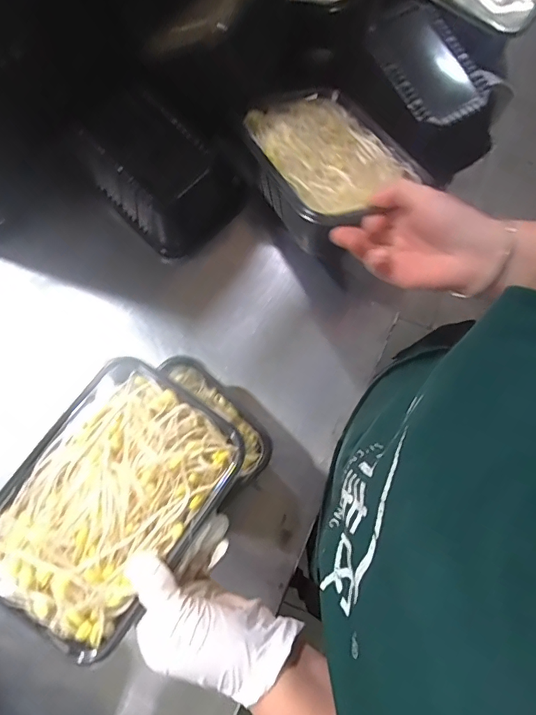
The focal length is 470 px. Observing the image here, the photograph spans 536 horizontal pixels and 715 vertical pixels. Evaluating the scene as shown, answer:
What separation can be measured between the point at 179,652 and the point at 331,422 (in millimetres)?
246

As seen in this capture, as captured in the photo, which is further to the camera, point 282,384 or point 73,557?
point 282,384

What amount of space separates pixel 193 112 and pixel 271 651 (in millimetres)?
470

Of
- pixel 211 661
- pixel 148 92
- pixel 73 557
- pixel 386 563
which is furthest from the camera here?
pixel 148 92

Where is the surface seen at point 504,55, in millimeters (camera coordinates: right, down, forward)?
(260, -331, 527)

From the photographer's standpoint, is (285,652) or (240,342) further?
(240,342)

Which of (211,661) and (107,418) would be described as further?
(107,418)

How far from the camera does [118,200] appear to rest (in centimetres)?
49.8

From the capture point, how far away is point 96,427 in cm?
33.3

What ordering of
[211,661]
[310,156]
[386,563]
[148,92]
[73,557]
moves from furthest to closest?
[148,92] → [310,156] → [73,557] → [211,661] → [386,563]

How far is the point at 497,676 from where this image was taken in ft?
0.613

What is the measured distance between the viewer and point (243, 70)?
1.534 feet

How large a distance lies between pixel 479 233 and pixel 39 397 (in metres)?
0.435

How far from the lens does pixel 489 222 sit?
0.343m

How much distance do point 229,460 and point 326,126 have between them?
12.50 inches

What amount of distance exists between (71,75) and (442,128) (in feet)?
1.170

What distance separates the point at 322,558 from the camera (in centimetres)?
31.6

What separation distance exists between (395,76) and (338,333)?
25.8 centimetres

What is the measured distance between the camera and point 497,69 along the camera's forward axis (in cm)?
55.6

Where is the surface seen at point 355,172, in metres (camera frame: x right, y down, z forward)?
(0.075, -0.157, 0.407)

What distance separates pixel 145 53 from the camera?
44.8 centimetres

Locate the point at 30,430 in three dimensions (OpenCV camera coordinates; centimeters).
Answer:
(-24.0, 7.4, 48.0)

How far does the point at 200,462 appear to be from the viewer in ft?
1.085
